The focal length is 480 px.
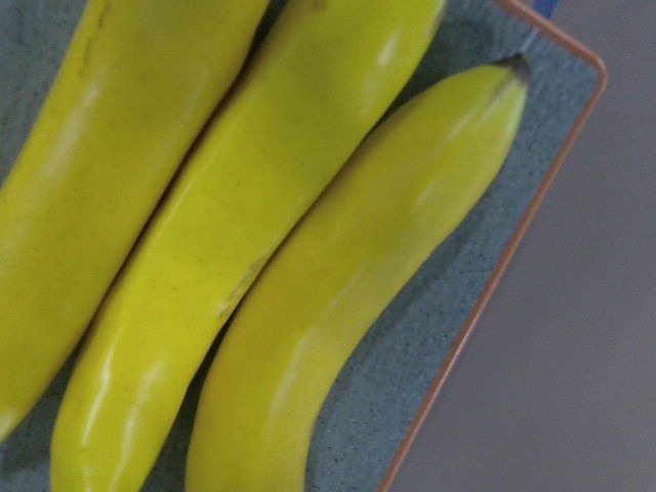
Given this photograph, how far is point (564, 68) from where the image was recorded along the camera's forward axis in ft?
0.49

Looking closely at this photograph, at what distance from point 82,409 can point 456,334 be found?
4.99 inches

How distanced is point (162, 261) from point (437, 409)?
0.19 metres

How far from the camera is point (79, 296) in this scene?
13.1 centimetres

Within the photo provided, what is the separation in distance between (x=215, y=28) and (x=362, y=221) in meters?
0.06

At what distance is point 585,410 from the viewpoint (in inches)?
11.67

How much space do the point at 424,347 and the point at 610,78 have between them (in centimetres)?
15.9

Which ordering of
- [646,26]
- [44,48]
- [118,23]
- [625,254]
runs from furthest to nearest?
1. [625,254]
2. [646,26]
3. [44,48]
4. [118,23]

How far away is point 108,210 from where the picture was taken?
0.12 meters

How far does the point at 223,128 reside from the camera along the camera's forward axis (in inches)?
4.87

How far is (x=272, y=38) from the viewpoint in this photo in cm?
11.9

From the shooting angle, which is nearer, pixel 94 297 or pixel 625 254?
pixel 94 297

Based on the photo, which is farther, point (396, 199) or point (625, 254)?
point (625, 254)

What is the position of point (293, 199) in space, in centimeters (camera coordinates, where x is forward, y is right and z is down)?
(13.3, -1.0, -1.4)

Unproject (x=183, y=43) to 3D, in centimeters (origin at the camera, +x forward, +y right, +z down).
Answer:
(11.2, -3.4, -4.8)

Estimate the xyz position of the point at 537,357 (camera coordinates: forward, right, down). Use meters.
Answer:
(0.273, 0.120, 0.063)

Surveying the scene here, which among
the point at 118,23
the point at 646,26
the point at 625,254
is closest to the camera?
the point at 118,23

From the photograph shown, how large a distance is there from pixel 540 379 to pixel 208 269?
0.23 metres

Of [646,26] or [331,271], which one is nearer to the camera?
[331,271]

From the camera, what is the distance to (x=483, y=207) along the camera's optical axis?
0.17m

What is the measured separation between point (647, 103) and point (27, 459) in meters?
0.30

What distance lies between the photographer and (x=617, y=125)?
23.4cm

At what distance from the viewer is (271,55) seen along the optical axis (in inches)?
4.67
